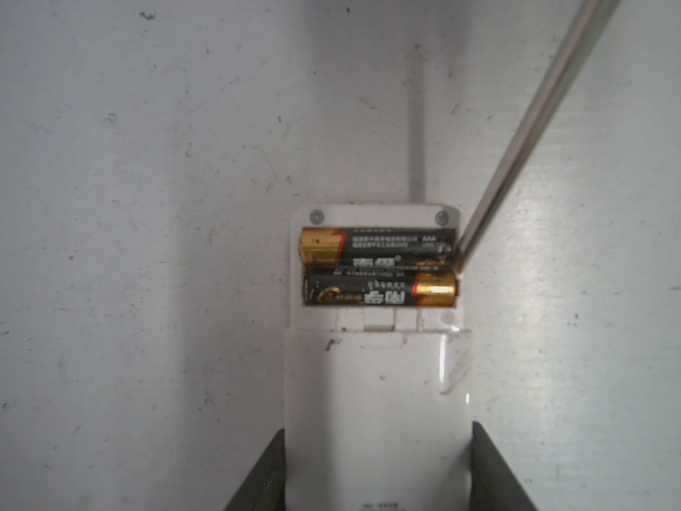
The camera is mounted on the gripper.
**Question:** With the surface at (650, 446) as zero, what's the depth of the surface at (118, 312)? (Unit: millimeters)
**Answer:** 40 mm.

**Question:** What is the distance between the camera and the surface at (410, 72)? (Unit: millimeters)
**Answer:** 104 mm.

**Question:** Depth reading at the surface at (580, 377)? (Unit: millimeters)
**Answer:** 87 mm.

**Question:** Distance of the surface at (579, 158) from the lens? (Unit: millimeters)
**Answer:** 91 mm.

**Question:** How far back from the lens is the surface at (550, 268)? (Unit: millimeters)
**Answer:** 91 mm.

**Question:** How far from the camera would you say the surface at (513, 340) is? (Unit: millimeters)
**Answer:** 92 mm.

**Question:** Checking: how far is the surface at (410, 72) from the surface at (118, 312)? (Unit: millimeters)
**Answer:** 142 mm.

